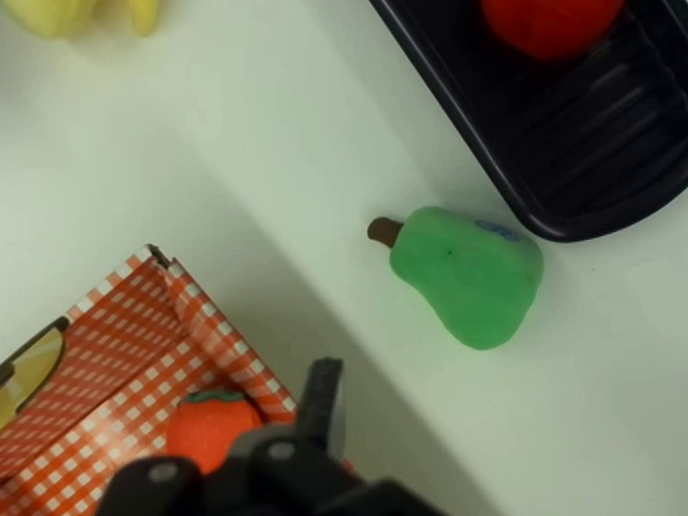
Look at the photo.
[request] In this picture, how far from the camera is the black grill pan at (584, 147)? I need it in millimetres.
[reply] 403
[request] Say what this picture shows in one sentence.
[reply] A green toy pear lies on a white surface between a black ridged pan holding a red object and a red-and-white checkered box with another red toy inside.
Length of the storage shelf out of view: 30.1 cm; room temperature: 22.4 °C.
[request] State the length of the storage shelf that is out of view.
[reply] The storage shelf is 30.1 cm long.
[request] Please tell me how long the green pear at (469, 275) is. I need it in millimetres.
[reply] 81
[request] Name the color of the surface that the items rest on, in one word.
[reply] White
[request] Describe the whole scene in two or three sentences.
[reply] A green toy pear with a brown stem sits on a plain white surface. A black ridged pan with a round red object in it is at the upper right, and a red-and-white checkered box holding a red toy with a green top is at the lower left. Part of a yellow object shows at the top left, and dark gripper parts reach in from the bottom edge.
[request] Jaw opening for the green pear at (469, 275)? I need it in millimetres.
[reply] 55
